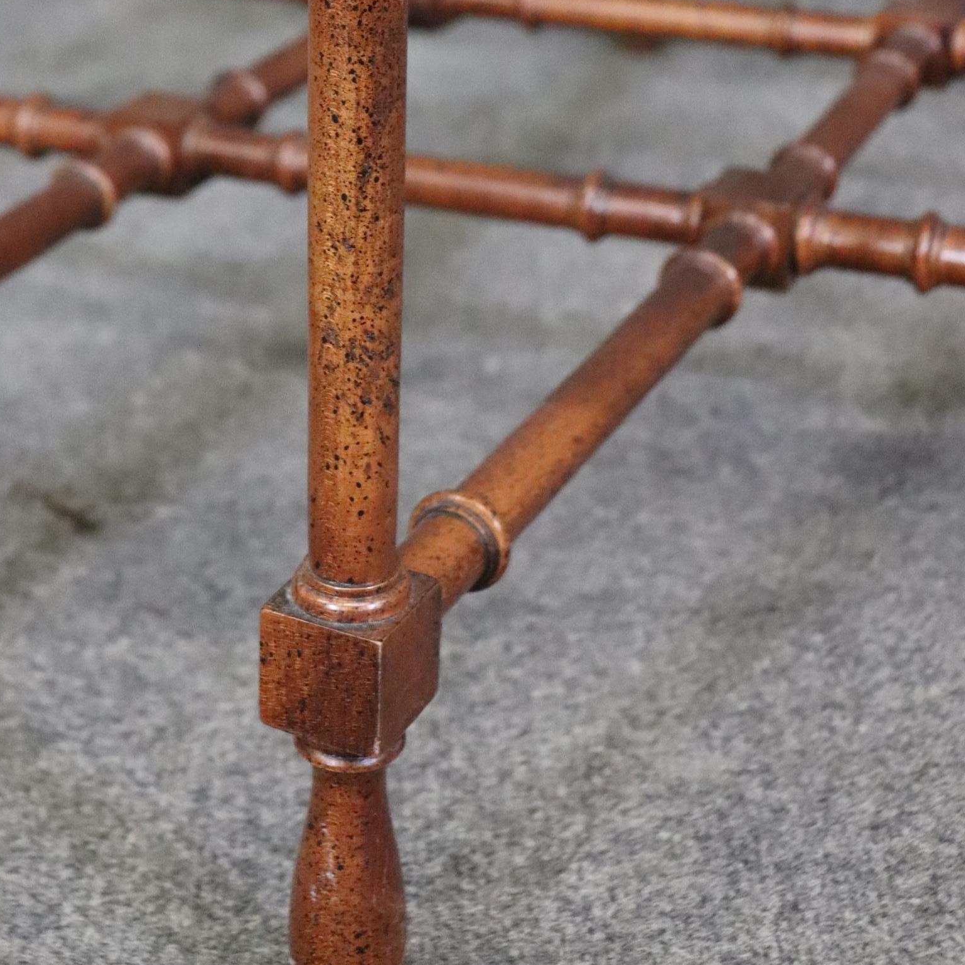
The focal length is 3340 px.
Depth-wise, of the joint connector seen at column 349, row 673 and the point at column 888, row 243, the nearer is the joint connector seen at column 349, row 673.
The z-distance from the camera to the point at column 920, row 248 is 1112 millimeters.
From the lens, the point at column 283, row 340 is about 1292 millimeters away.
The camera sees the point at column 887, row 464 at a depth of 1177 millimeters.
